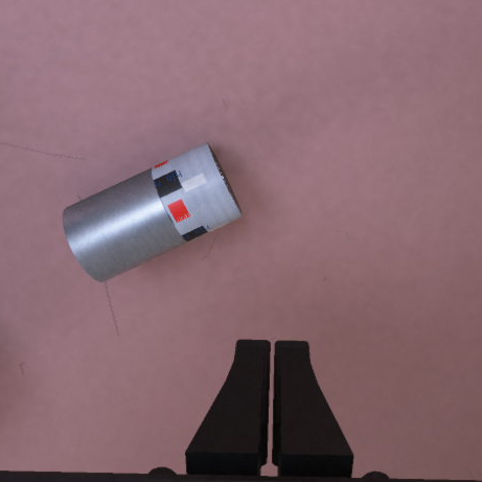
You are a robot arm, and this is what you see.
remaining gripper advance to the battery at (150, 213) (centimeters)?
About 5.5 cm.
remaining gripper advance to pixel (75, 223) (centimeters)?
About 5.4 cm.
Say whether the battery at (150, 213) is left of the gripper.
Yes.
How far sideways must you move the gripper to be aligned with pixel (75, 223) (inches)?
2.9 in left.
